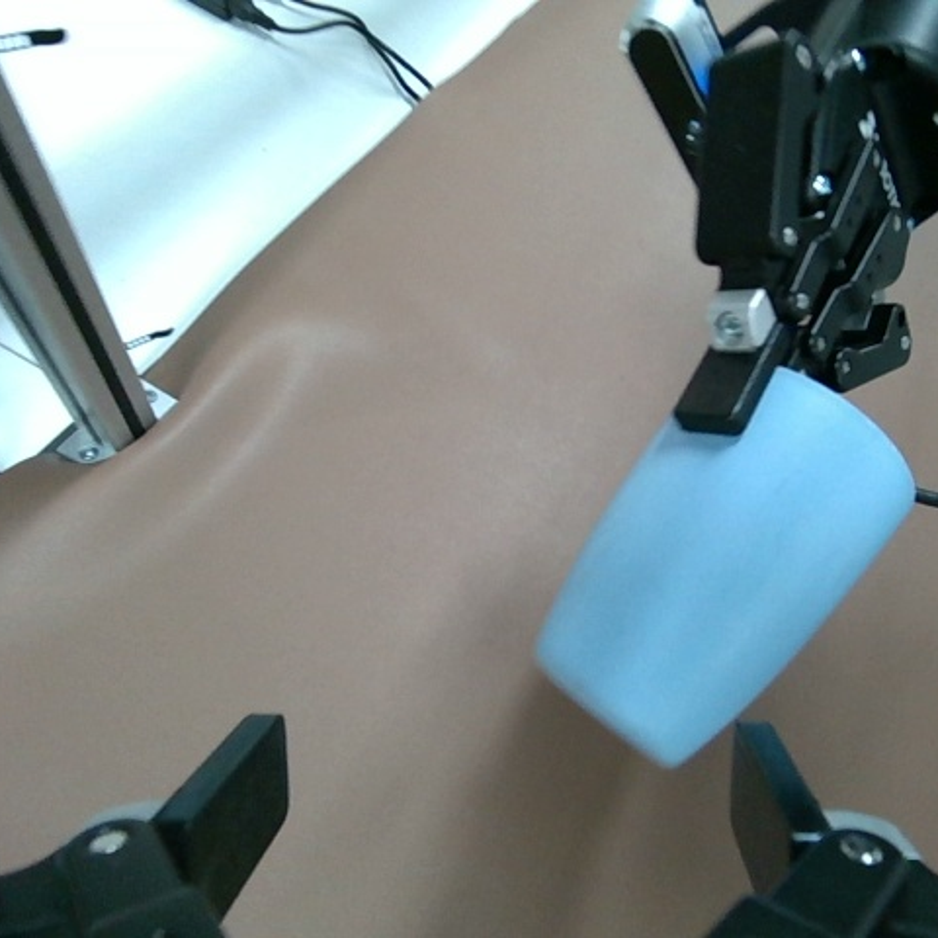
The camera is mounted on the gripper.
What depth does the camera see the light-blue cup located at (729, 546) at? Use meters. 0.200 meters
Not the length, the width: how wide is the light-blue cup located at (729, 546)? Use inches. 2.6 inches
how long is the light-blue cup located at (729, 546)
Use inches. 4.3 inches
